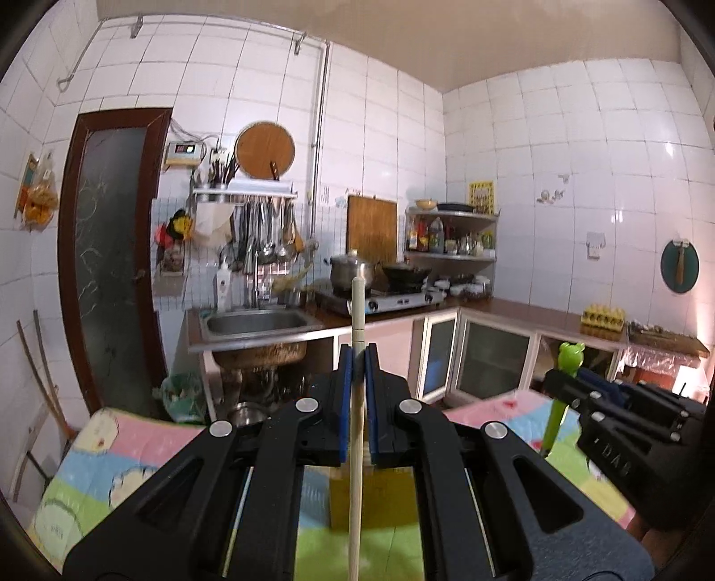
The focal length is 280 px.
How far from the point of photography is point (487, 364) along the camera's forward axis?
1553 millimetres

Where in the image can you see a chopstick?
(356,402)

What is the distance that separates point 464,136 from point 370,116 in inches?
37.34

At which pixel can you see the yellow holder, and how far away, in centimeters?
[380,501], 24.7 centimeters

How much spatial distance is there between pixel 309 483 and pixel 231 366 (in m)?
0.826

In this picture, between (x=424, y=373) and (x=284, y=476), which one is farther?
(x=424, y=373)

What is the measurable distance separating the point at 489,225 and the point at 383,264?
0.989 meters

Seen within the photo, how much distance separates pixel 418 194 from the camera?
218.3cm

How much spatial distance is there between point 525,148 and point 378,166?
1.203 m

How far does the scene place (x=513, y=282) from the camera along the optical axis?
6.276 ft

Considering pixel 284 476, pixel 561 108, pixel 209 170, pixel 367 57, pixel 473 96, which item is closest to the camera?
pixel 284 476

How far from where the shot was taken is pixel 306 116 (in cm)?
153.4

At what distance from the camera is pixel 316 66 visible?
4.886ft

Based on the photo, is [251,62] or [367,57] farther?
[367,57]

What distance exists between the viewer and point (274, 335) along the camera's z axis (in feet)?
3.348

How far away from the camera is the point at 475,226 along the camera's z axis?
207.5cm

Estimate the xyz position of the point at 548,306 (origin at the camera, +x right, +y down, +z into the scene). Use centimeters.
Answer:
(139.7, 16.3, 167.5)

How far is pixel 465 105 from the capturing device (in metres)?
2.059

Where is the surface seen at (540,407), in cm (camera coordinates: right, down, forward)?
(42.5, 28.6, 49.0)
